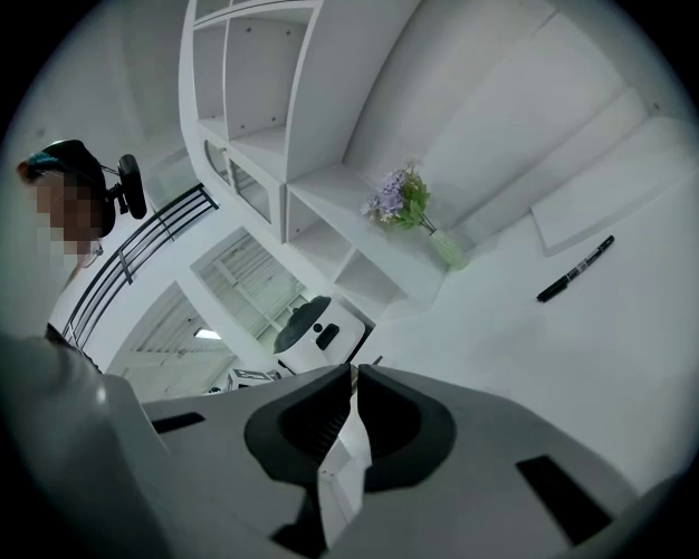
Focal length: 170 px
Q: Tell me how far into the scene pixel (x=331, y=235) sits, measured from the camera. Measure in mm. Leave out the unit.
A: 745
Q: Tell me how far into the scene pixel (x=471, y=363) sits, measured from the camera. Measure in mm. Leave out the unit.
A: 205
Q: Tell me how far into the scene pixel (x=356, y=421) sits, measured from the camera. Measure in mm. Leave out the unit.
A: 307
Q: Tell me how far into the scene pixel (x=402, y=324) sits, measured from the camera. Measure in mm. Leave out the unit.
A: 500
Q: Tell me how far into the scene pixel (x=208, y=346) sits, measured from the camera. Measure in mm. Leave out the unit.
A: 3045
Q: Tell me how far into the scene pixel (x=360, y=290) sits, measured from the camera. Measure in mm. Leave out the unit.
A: 696
